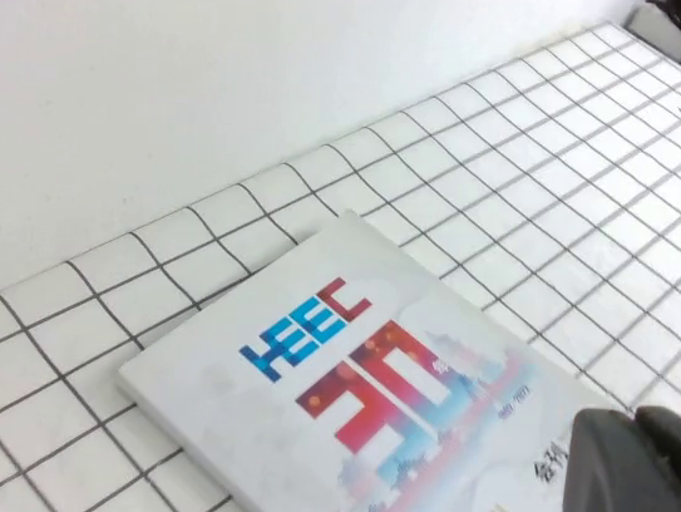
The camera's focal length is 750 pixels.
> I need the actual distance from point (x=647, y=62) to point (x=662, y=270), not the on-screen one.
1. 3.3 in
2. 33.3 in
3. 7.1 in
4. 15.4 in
4.
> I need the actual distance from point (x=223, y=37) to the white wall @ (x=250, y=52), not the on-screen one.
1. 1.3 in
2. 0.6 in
1.
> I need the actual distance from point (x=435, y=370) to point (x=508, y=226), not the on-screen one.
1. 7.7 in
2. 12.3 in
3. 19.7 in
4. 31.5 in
1.
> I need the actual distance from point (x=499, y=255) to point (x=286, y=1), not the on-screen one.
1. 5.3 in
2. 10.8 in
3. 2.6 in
2.
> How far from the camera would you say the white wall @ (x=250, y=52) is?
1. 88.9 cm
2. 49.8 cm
2.
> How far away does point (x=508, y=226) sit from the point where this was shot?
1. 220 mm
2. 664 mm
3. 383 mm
2.
